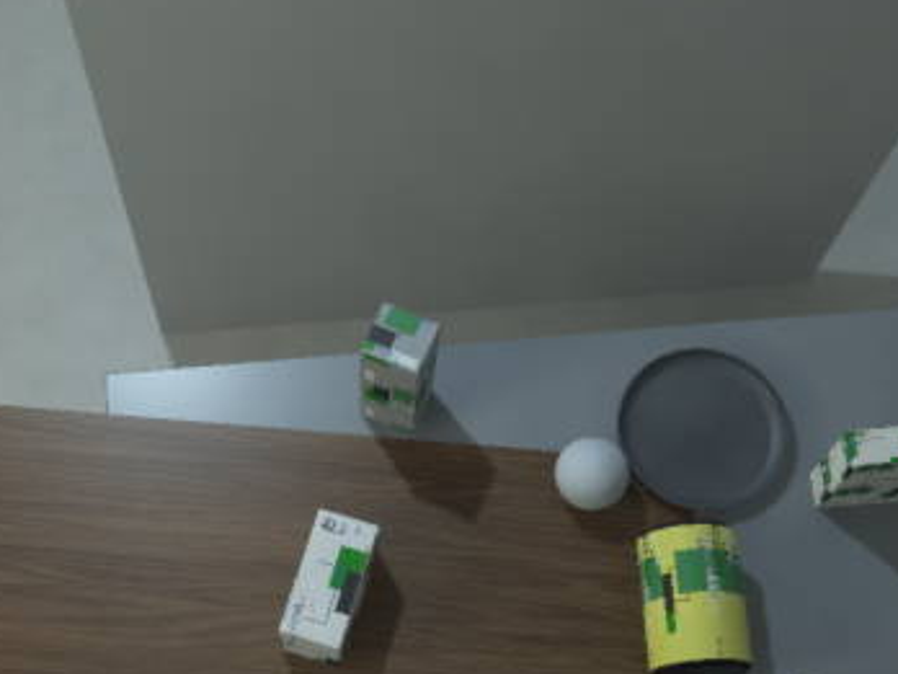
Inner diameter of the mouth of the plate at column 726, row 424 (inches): 5.3
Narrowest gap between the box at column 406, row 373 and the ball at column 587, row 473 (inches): 4.6
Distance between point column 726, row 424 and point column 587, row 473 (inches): 5.7
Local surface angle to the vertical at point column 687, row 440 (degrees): 90
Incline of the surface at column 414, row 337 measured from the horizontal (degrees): 1
